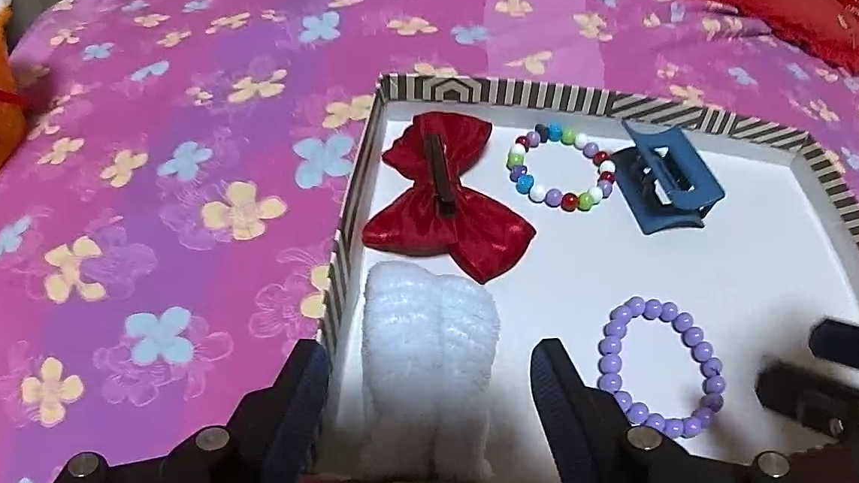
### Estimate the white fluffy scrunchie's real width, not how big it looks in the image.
about 4.2 cm

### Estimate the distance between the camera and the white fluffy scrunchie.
about 14.8 cm

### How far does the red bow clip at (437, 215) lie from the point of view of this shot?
about 22.1 cm

